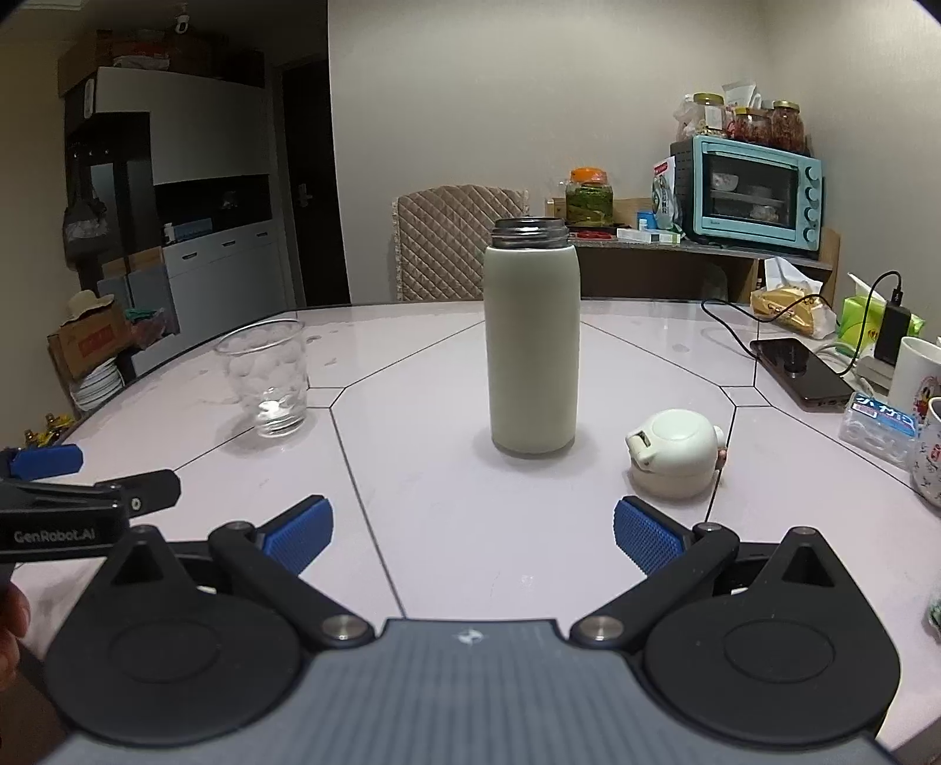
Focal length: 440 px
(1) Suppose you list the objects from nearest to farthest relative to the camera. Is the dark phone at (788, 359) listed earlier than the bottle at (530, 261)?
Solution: no
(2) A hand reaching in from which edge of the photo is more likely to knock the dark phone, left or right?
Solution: right
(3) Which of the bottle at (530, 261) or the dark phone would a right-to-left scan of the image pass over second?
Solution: the bottle
